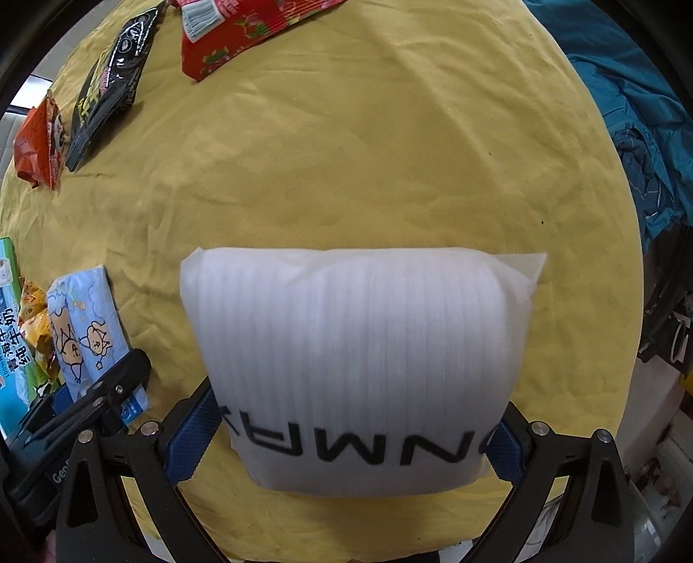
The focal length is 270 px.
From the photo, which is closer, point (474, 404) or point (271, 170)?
point (474, 404)

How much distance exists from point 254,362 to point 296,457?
3.6 centimetres

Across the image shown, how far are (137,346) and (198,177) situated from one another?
0.329 ft

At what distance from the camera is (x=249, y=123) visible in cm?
8.5

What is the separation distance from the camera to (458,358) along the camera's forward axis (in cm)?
6.1

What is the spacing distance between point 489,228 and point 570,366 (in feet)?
0.274

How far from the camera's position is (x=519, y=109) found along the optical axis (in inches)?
2.70

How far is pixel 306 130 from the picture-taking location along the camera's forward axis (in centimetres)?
8.4

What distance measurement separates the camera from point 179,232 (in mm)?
97

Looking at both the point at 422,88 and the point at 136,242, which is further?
the point at 136,242

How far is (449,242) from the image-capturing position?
8.6cm

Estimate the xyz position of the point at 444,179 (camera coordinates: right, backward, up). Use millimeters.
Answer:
(33, -81, 38)

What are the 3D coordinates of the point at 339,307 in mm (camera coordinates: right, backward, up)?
(-1, -64, -4)

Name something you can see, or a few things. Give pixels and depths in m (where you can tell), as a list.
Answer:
- blue tissue pack [85, 328]
- white soft pack [355, 359]: 0.063 m

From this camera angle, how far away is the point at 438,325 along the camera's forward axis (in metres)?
0.062

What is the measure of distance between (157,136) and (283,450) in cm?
14.3

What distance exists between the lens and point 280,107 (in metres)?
0.083
